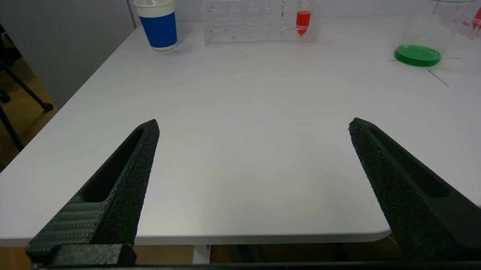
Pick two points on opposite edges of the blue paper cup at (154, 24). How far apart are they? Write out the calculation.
Actual size ~ 6.4 cm
Endpoints: (142, 25), (175, 23)
Apparent size = sqrt((175 - 142)**2 + (25 - 23)**2) = 33 px
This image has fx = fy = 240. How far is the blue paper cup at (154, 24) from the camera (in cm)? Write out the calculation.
Distance from the camera = focal length * actual size / apparent size = 240 * 6.4 / 33 = 46.5 cm
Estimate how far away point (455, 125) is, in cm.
30.4
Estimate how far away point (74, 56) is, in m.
0.81
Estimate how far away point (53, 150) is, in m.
0.30
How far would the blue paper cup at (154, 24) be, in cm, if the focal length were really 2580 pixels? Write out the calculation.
Distance from the camera = focal length * actual size / apparent size = 2580 * 6.4 / 33 = 500.4 cm
